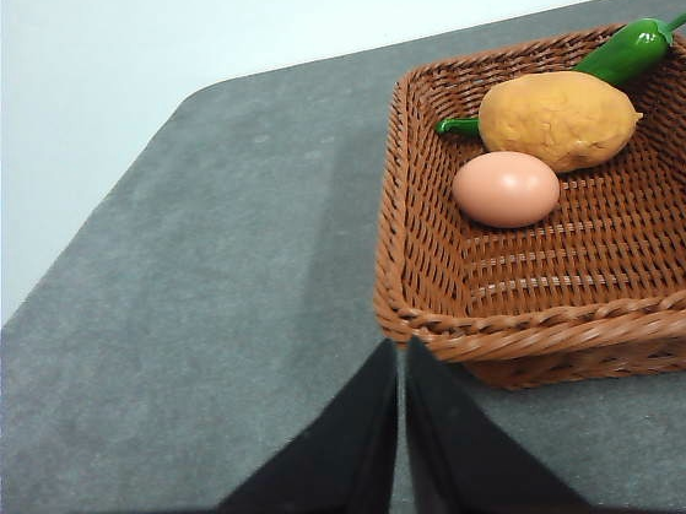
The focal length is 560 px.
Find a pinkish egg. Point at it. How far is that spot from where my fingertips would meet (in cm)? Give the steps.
Where the fingertips would meet: pixel (406, 354), depth ~ 12.3 cm
Pinkish egg: pixel (504, 189), depth ~ 30.0 cm
Ahead = object depth - fingertip depth = 30.0 - 12.3 = 17.7 cm
Right of the fingertips ~ 5.4 cm
Down from the fingertips ~ -4.6 cm
Straight-line distance = sqrt(ahead**2 + right**2 + down**2) = sqrt(17.7**2 + 5.4**2 + (-4.6)**2) = 19.1 cm
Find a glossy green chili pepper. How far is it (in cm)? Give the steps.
Location: (632, 49)
Edges: (622, 27), (651, 65)
Size in pixels = sqrt((651 - 622)**2 + (65 - 27)**2) = 48 px
Actual size ~ 3.2 cm
Distance from the camera = focal length * actual size / size in pixels = 560 * 3.2 / 48 = 37.3 cm
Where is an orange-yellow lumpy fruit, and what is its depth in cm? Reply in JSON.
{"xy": [558, 118], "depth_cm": 32.1}
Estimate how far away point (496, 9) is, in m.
0.684
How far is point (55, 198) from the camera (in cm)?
80.3
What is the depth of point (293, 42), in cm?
69.5
